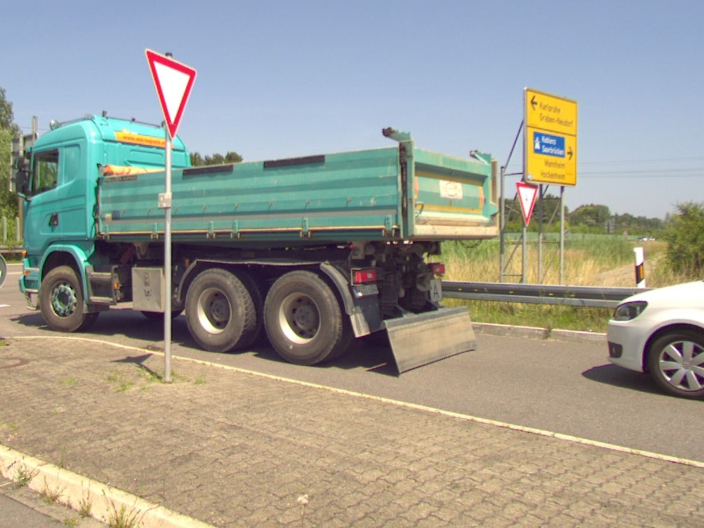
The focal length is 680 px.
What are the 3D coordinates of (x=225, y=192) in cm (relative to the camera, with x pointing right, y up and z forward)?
(-158, 87, 841)

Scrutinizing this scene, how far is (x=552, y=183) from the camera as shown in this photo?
42.5 feet

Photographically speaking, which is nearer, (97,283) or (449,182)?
(449,182)

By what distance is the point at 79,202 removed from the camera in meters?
9.98

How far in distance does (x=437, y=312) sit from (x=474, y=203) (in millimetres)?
1389

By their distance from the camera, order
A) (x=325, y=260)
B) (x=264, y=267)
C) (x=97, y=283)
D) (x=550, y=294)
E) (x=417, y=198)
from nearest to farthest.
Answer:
(x=417, y=198)
(x=325, y=260)
(x=264, y=267)
(x=97, y=283)
(x=550, y=294)

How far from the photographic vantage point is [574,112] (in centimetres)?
1368

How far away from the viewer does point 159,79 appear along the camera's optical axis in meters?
5.75

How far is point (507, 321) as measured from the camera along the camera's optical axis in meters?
11.2

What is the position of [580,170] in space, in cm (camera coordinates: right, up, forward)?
(424, 175, 1390)

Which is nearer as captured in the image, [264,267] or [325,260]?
[325,260]

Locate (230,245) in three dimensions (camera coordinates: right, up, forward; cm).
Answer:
(-165, 24, 922)

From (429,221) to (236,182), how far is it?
2.42m

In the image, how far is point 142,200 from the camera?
9193 mm

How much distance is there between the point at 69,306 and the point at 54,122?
3155mm

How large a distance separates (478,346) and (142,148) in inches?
236

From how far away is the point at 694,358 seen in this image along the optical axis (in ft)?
22.6

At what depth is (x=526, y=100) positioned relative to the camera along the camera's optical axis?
40.2ft

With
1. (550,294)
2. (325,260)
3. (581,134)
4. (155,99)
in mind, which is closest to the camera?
(155,99)

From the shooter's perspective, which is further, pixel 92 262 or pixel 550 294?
pixel 550 294

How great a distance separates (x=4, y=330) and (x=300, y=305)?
5613 mm

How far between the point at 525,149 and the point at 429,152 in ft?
18.8

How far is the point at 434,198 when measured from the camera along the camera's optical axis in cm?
789
